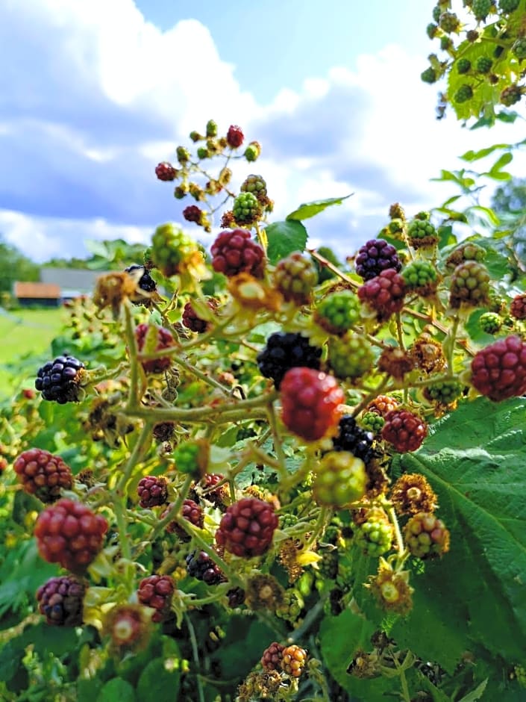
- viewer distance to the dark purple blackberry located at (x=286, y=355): 24 cm.
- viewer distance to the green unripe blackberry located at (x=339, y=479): 23 cm.
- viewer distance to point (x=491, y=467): 31 cm.
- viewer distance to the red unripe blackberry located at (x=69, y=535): 23 cm.
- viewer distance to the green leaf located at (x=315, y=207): 40 cm.
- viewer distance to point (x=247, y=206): 34 cm.
